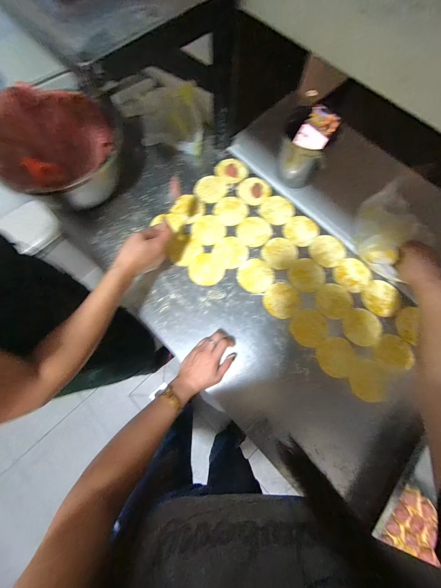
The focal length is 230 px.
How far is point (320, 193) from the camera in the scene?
0.612 m

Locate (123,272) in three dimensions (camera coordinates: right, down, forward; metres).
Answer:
(-0.170, -0.038, 0.403)

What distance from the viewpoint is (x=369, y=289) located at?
1.787ft

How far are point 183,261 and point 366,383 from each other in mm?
486

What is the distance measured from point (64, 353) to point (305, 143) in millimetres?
691

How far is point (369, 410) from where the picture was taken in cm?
46.1

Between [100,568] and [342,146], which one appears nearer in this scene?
[100,568]

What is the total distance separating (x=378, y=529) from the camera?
15.08 inches

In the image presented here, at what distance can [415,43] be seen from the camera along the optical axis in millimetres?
302

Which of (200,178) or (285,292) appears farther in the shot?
(200,178)

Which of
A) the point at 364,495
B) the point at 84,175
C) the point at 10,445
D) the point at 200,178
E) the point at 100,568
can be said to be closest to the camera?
the point at 100,568

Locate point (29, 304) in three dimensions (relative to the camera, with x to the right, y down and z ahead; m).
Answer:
(-0.321, 0.018, 0.386)

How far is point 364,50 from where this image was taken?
343mm

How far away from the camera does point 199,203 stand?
2.001 feet

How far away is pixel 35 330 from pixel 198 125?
0.636 metres

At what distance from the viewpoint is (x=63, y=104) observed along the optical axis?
0.465 m

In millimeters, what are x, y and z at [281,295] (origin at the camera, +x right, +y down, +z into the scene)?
(143, 3, 537)

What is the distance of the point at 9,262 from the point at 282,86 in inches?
31.88

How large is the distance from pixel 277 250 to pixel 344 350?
0.276 meters

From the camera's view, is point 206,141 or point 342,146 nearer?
point 342,146

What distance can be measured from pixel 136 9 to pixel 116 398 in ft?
4.632

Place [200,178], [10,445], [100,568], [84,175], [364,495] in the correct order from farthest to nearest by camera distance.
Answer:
[10,445], [200,178], [84,175], [364,495], [100,568]

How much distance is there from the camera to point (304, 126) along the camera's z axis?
1.867 feet
